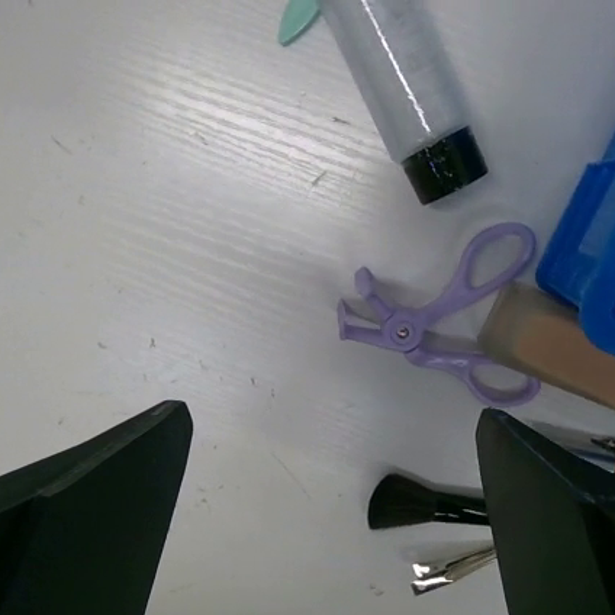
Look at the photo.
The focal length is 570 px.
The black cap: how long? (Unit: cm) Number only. 2.7
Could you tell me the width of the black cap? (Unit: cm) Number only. 1.9
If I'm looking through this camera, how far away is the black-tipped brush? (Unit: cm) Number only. 27.8
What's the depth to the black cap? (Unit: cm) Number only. 21.3
